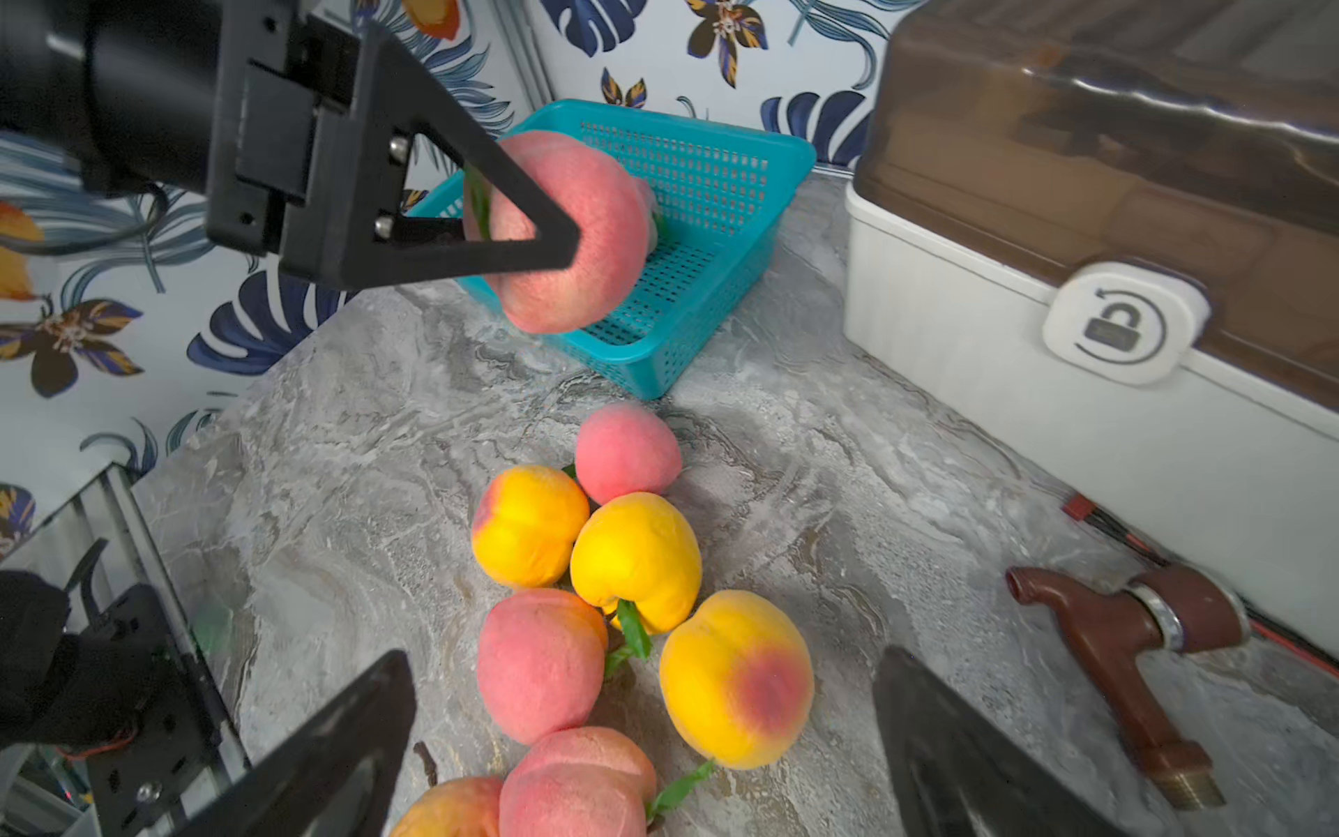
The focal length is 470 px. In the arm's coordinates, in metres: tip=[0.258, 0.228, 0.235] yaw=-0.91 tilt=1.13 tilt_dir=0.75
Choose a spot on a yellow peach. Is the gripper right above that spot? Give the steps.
Yellow peach: pixel (736, 682)
Where the gripper would land: (716, 745)
Error right in the image ≈ 0.013 m
Error up in the image ≈ 0.023 m
Image right, in the arm's axes = (cos(yaw), sin(yaw)) = (cos(-0.91), sin(-0.91)) = (0.614, -0.790)
Image up, in the arm's axes = (-sin(yaw), cos(yaw)) = (0.790, 0.614)
Move = error right × image right + error up × image up = 0.013 × (0.614, -0.790) + 0.023 × (0.790, 0.614) = (0.026, 0.004) m
New position = tip + move = (0.258, 0.228) + (0.026, 0.004) = (0.284, 0.232) m
Distance to move = √(0.026² + 0.004²) = 0.026 m
Lined up (within 0.02 m)? 0.026 ≥ 0.02, so no
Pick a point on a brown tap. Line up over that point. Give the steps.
Brown tap: pixel (1130, 638)
Where the gripper would land: (716, 745)
Error right in the image ≈ 0.212 m
Error up in the image ≈ 0.043 m
Image right, in the arm's axes = (cos(yaw), sin(yaw)) = (cos(-0.91), sin(-0.91)) = (0.614, -0.790)
Image up, in the arm's axes = (-sin(yaw), cos(yaw)) = (0.790, 0.614)
Move = error right × image right + error up × image up = 0.212 × (0.614, -0.790) + 0.043 × (0.790, 0.614) = (0.164, -0.141) m
New position = tip + move = (0.258, 0.228) + (0.164, -0.141) = (0.422, 0.087) m
Distance to move = √(0.164² + (-0.141)²) = 0.216 m
Lined up already (within 0.02 m)? 0.216 ≥ 0.02, so no
